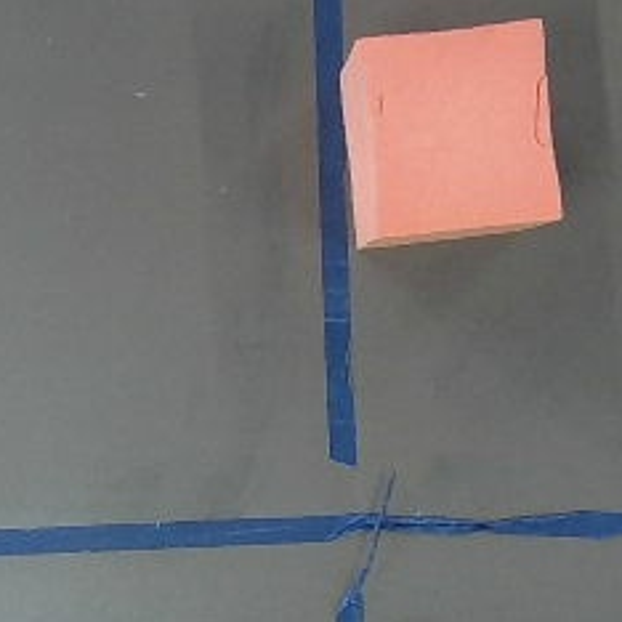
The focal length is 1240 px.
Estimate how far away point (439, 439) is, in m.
0.454
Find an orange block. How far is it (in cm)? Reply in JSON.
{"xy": [447, 110], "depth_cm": 39.0}
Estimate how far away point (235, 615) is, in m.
0.461
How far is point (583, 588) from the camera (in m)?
0.460
